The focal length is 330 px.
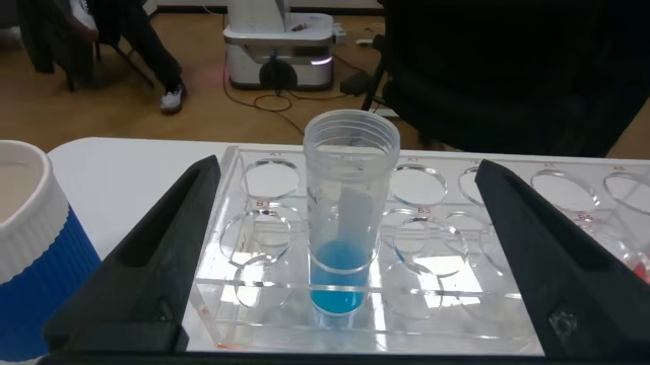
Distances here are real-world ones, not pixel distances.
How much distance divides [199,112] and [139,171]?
1.51m

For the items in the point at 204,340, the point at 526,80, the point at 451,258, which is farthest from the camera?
the point at 526,80

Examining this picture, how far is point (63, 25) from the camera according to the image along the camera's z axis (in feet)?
5.01

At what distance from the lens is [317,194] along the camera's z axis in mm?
108

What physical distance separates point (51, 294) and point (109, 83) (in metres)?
2.14

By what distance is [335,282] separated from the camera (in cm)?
13.3

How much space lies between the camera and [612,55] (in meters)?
0.56

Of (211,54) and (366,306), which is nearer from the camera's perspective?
(366,306)

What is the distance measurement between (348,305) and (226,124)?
1546 millimetres

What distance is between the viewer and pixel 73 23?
1.27m

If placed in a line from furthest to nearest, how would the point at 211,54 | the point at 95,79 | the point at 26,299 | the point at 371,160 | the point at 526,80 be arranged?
the point at 211,54 > the point at 95,79 > the point at 526,80 > the point at 26,299 > the point at 371,160

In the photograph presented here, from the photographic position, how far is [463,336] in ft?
0.57

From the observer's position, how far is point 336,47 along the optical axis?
235.3 cm

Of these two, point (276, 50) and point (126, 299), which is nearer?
point (126, 299)

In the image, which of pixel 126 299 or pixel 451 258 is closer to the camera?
pixel 126 299

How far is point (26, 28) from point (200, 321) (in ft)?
6.97

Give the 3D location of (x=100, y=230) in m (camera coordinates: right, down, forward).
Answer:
(-0.151, 0.034, 0.224)

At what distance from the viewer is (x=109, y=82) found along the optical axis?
1885 millimetres

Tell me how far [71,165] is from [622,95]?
0.89 m

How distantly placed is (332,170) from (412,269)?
0.12 meters

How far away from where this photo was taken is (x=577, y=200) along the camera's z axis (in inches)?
9.65

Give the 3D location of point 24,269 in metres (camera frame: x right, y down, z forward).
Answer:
(-0.115, 0.034, 0.126)

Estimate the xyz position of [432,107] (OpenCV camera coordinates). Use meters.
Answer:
(0.282, -0.183, 0.817)
